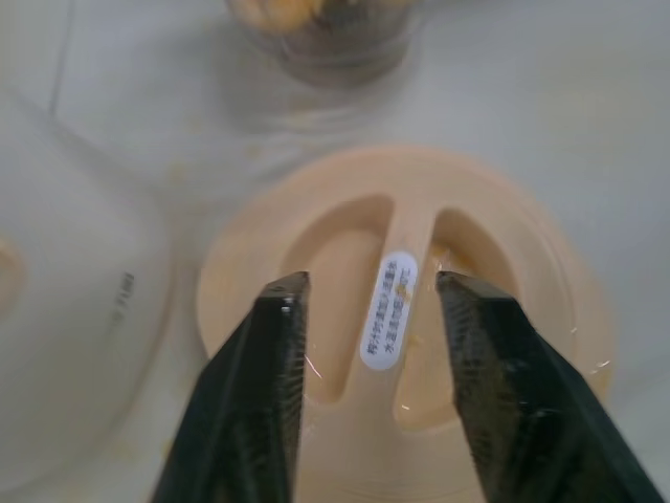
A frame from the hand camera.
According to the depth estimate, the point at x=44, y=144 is 4.6 inches from the camera.
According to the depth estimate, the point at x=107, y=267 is 5.0 inches from the camera.
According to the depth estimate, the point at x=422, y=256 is 5.3 inches from the camera.
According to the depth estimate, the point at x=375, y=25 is 6.5 inches from the camera.
